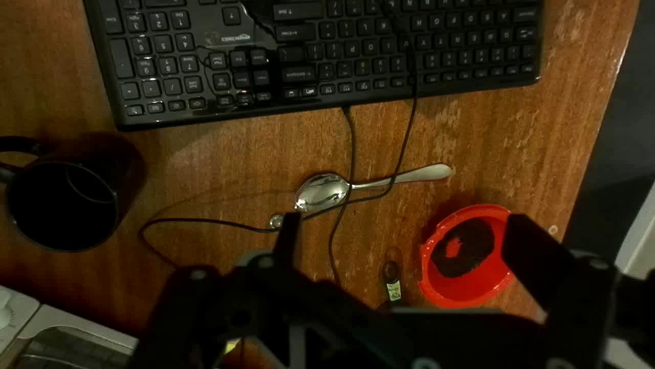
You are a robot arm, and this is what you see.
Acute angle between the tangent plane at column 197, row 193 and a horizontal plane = 0°
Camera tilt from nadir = 25°
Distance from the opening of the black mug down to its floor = 7.8 cm
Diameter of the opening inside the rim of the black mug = 8.0 cm
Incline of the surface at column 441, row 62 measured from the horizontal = 2°
